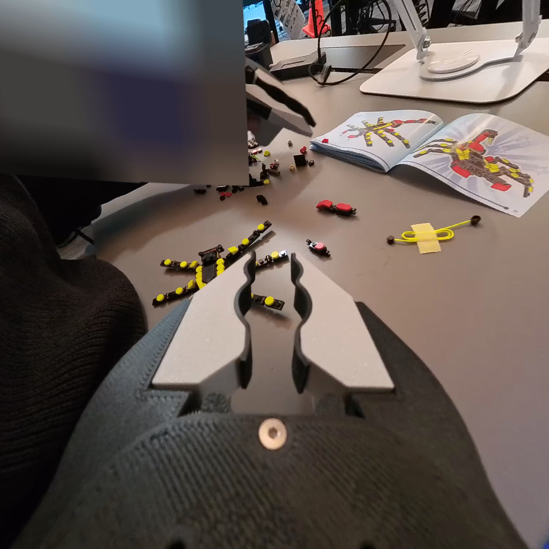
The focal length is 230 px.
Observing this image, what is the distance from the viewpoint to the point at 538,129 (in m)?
0.24

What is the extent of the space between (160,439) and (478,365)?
18.1 centimetres

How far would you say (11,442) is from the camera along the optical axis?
0.436 feet

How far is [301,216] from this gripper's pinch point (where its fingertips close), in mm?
132

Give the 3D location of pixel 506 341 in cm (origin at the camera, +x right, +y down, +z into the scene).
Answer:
(14.8, 4.3, 14.7)

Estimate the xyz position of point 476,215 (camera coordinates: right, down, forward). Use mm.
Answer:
(171, -50, 195)

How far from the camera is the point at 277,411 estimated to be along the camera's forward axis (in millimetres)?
163

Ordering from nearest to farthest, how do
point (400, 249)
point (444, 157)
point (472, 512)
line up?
point (472, 512) → point (400, 249) → point (444, 157)

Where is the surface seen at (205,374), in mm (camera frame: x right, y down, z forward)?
(-20, 29, 66)

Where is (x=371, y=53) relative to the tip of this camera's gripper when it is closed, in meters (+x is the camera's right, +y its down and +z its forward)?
(0.203, -0.448, 0.330)

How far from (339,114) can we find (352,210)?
23.8 centimetres

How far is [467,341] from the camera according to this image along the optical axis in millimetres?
153

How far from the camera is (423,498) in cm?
4.1

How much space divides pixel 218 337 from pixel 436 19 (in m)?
2.35

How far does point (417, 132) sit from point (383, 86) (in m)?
0.18

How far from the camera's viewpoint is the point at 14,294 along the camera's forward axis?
0.18 meters

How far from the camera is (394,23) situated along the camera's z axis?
189.1cm

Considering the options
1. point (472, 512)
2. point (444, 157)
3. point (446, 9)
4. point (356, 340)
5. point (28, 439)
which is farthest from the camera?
point (446, 9)

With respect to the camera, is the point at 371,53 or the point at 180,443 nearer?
the point at 180,443

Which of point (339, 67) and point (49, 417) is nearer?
point (49, 417)

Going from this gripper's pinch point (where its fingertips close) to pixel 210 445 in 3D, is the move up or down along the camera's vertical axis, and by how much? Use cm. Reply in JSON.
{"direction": "down", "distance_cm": 5.0}

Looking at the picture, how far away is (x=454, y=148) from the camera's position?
232mm

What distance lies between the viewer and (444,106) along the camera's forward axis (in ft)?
1.00

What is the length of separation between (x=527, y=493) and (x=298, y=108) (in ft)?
1.29

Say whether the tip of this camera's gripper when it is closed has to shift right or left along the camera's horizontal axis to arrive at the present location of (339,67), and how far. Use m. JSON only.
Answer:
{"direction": "right", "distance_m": 0.140}

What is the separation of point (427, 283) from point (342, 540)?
186 millimetres
